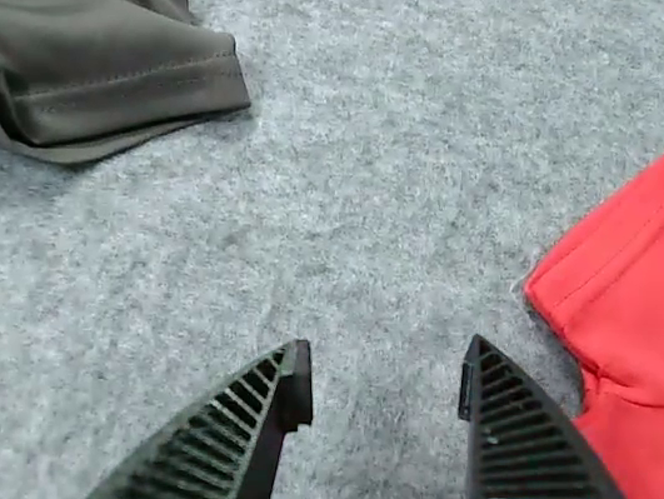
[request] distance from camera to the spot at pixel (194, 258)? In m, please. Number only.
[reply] 0.180
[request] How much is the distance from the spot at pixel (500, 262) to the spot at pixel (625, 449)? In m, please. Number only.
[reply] 0.065
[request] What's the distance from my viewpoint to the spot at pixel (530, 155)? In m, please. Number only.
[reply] 0.209
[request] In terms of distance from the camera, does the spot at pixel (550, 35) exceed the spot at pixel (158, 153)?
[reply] yes
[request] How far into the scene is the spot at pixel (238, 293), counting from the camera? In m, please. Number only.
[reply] 0.176
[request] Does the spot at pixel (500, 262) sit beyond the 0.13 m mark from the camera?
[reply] yes
